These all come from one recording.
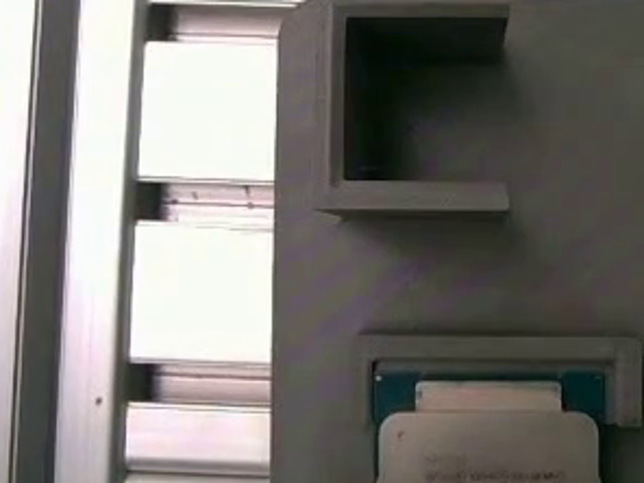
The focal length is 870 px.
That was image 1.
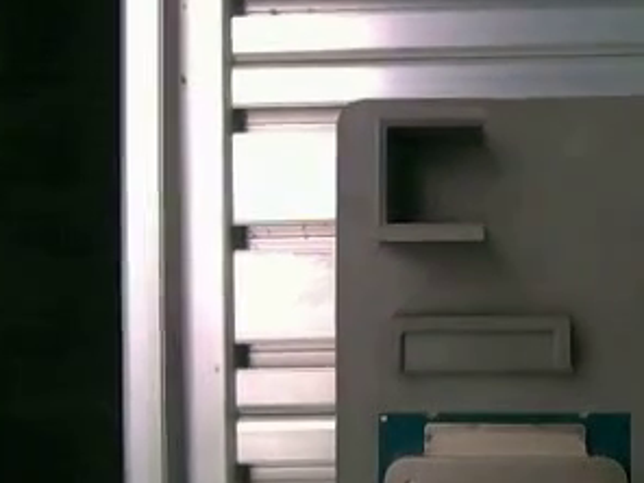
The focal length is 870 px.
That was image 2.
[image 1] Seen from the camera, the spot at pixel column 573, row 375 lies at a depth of 0.168 metres.
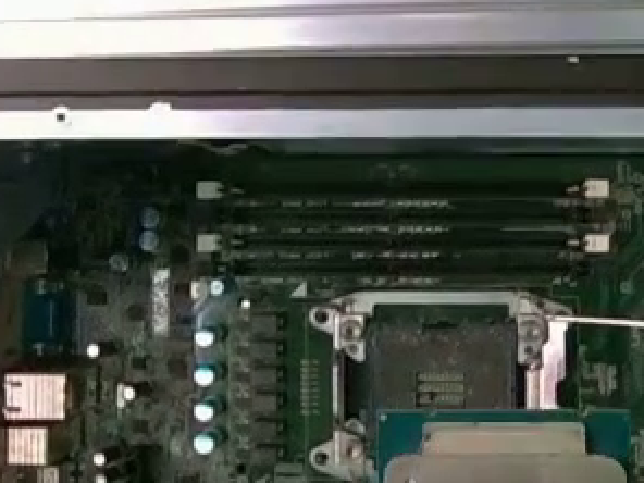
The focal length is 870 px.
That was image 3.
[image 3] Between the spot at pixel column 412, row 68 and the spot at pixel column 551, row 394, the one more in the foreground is the spot at pixel column 412, row 68.
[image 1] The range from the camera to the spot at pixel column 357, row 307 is 0.185 metres.
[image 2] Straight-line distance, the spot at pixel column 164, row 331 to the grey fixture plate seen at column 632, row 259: 0.158 metres.
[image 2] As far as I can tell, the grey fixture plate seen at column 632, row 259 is 0.274 metres from the camera.
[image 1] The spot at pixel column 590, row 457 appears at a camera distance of 0.164 metres.
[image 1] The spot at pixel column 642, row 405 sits 0.176 metres from the camera.
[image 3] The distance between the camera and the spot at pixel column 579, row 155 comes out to 0.325 metres.
